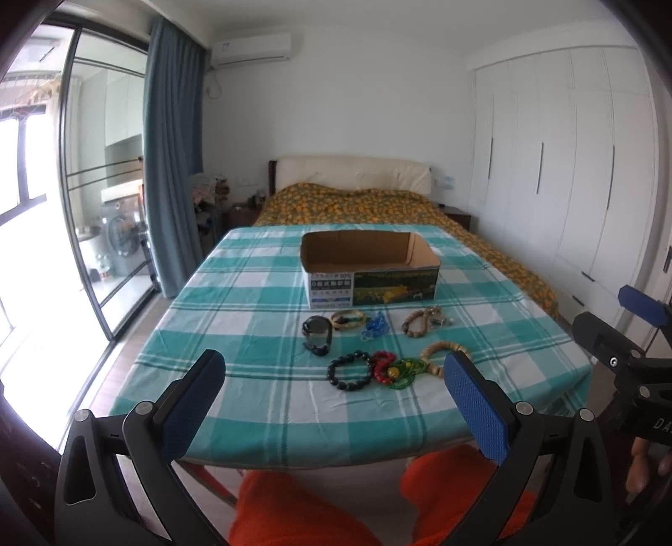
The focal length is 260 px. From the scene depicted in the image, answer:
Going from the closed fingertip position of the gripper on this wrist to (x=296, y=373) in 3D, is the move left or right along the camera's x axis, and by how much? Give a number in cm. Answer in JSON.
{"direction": "left", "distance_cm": 5.4}

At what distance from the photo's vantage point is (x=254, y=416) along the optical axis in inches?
11.29

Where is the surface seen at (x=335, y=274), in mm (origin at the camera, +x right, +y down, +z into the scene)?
(3, -6, 475)

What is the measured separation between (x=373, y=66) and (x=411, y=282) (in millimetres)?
2725

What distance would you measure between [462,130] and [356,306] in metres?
2.981

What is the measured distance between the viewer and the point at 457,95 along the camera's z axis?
219.5 centimetres

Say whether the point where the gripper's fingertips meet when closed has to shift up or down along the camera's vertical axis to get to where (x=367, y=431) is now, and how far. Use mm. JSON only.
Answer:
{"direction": "down", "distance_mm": 150}

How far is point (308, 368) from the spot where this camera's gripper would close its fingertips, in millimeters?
260

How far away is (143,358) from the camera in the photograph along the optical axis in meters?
0.344

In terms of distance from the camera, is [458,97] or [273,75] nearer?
[273,75]

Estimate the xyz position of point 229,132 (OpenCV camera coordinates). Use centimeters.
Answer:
(-109.8, -154.6, 227.6)

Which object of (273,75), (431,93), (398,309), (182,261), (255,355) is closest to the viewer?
(255,355)

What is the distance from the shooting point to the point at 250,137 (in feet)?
7.644

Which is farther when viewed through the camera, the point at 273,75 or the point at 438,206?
the point at 438,206

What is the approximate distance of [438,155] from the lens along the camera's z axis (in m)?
2.547

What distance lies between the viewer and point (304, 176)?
2422 millimetres

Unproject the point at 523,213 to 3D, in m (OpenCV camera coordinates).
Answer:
(1.776, -0.603, 1.892)

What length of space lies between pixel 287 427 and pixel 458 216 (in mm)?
2840

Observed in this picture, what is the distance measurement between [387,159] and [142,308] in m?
2.701

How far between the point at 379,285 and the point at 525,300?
1.285ft

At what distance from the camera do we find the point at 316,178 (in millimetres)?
2427

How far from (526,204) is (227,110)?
3.112 metres

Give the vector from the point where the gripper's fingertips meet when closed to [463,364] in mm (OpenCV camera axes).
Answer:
(53, 1, -38)

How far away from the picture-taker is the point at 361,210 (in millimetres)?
2258

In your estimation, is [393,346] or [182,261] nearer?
[393,346]

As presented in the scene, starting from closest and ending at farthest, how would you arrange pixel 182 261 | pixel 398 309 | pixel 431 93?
pixel 398 309 < pixel 182 261 < pixel 431 93

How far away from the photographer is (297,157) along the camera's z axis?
240.0 cm
